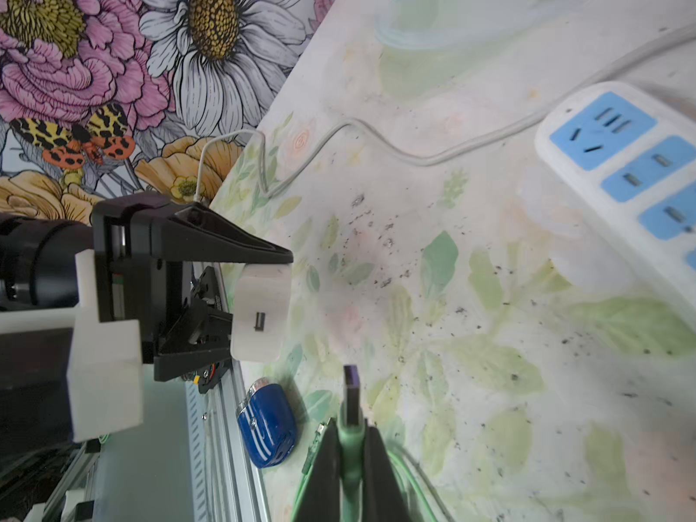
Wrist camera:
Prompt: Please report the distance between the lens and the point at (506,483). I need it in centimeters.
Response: 16.2cm

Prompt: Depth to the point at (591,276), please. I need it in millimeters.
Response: 168mm

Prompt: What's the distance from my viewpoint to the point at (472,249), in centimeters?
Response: 22.0cm

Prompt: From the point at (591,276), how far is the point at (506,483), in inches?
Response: 4.8in

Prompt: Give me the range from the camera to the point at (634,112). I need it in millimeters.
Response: 157mm

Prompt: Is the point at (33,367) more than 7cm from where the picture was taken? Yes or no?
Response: Yes

